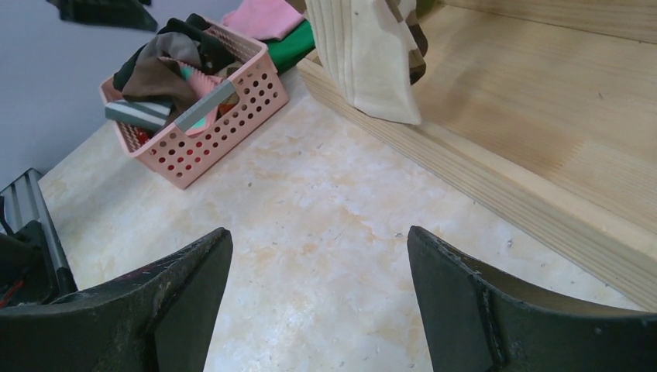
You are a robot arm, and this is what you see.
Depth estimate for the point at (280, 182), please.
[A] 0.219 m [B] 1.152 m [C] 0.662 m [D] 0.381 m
[D] 0.381 m

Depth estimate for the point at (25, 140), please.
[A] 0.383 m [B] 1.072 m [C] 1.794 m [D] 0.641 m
[D] 0.641 m

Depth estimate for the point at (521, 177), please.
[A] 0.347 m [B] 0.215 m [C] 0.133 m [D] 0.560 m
[B] 0.215 m

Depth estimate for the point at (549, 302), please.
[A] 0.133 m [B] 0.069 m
[B] 0.069 m

